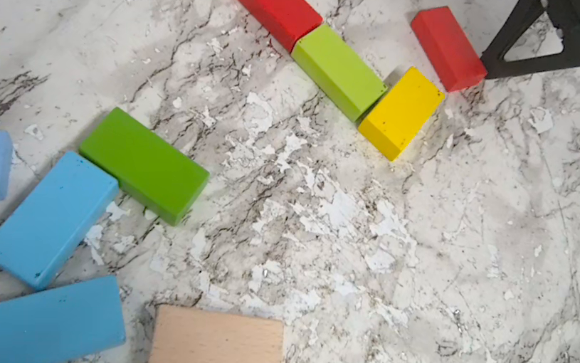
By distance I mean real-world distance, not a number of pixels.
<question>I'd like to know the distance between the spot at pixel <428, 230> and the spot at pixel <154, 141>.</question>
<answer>16.9 centimetres</answer>
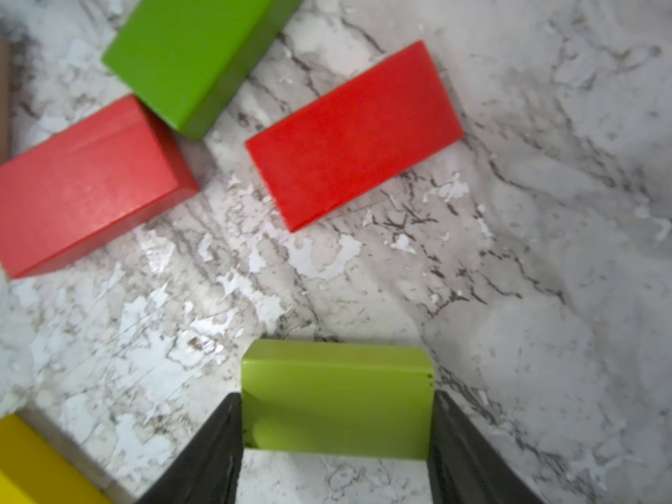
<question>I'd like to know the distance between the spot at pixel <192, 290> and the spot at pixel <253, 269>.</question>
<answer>2.3 centimetres</answer>
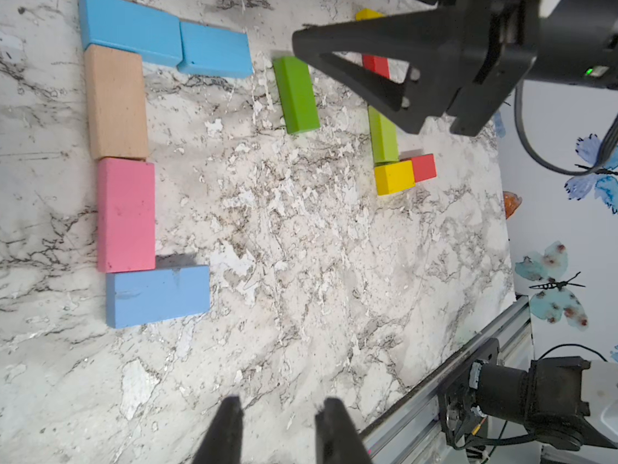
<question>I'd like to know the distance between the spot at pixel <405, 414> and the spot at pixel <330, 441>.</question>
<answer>39.2 centimetres</answer>
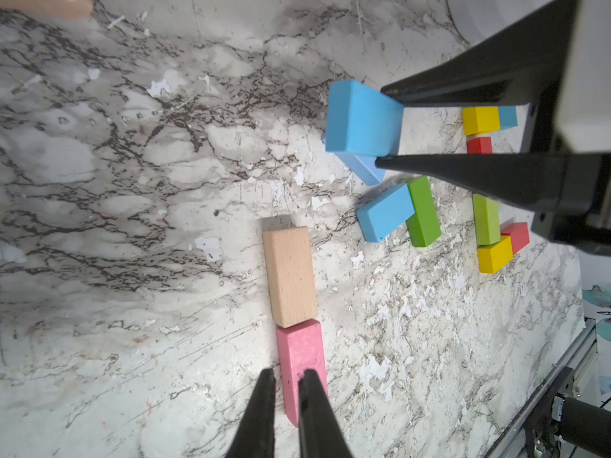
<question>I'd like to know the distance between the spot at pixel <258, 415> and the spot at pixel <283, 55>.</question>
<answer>20.8 centimetres</answer>
